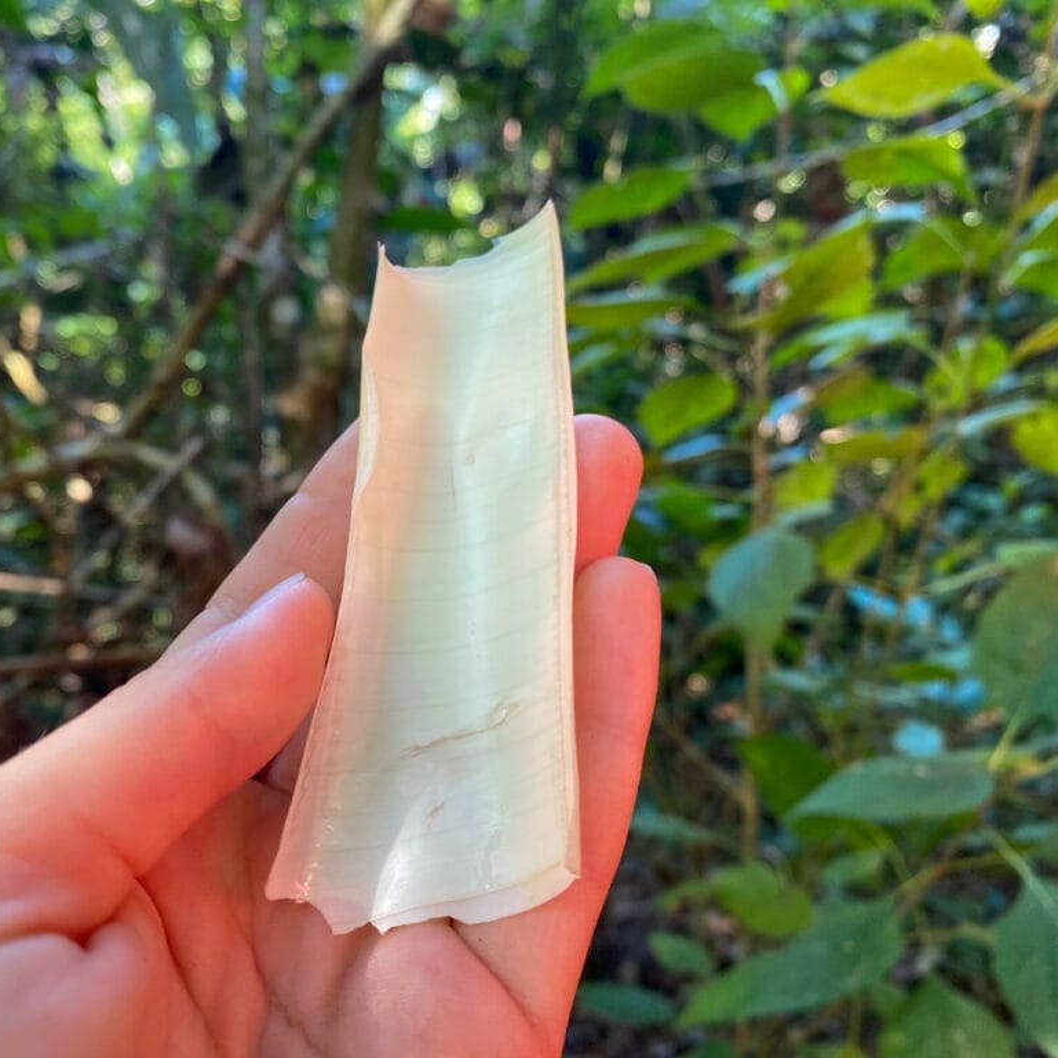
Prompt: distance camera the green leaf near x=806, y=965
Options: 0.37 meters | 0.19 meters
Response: 0.37 meters

